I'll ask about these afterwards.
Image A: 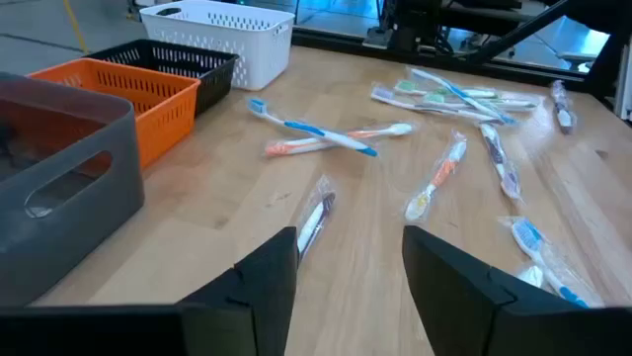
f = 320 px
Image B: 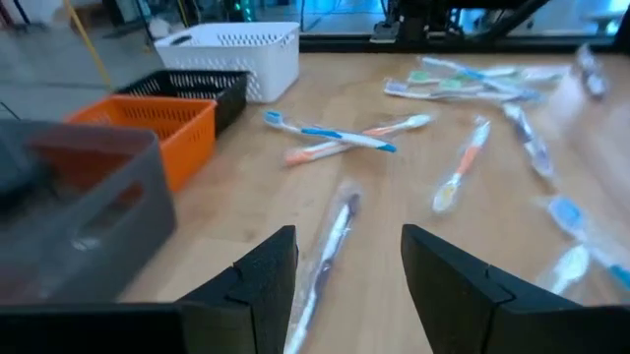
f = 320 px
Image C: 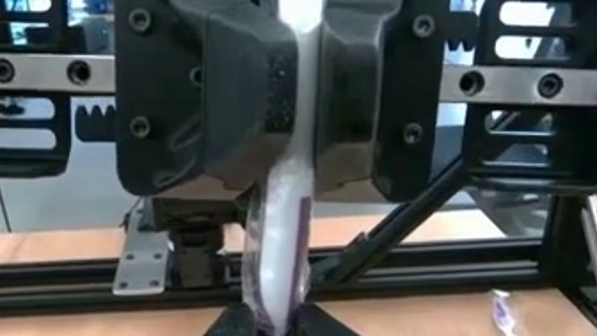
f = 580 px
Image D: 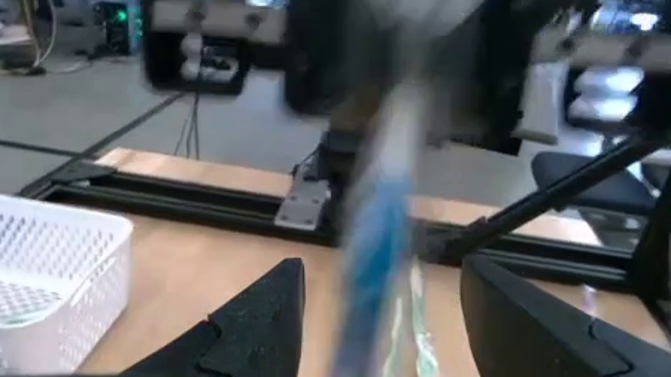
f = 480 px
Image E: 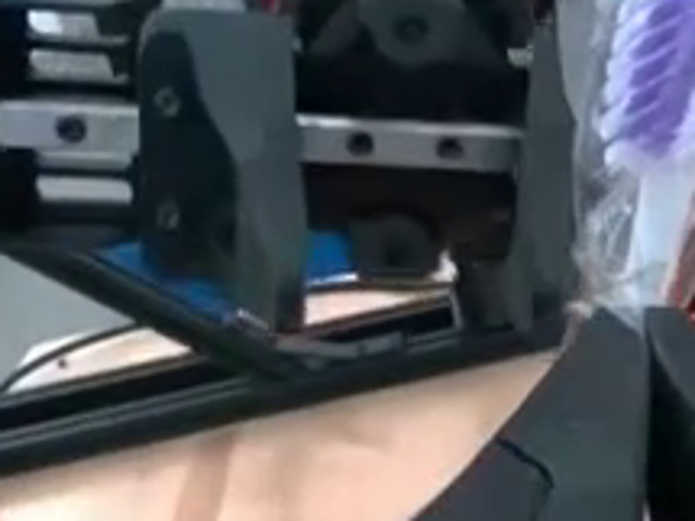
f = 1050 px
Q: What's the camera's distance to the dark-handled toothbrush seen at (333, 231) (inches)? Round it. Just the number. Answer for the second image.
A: 10
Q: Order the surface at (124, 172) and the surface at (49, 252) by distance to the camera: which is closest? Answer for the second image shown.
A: surface at (49, 252)
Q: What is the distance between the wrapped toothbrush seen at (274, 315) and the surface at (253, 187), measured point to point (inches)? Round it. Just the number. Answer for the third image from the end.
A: 1
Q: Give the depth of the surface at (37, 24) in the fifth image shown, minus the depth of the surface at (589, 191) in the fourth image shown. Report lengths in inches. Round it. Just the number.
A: -64
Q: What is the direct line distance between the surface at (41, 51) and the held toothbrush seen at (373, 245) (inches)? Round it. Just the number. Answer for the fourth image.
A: 183
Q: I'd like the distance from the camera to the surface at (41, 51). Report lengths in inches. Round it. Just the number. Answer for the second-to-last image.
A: 154
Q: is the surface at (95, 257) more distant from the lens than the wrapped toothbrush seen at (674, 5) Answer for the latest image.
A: yep
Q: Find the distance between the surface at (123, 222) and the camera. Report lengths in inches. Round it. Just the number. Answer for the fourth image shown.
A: 17
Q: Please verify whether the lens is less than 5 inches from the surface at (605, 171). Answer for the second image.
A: nope
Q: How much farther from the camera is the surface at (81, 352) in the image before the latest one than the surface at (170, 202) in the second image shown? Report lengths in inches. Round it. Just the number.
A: 5
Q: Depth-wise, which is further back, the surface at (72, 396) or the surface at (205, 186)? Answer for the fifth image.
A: surface at (72, 396)
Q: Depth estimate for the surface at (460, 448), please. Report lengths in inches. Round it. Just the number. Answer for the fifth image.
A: 23
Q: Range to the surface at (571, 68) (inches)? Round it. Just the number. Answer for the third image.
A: 7
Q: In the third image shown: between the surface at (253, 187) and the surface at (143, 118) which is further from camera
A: surface at (143, 118)
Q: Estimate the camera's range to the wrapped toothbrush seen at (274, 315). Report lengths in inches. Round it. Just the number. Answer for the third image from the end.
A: 4
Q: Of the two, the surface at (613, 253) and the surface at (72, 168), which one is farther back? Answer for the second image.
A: surface at (72, 168)
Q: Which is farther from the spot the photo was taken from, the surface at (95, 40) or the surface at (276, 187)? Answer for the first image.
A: surface at (95, 40)
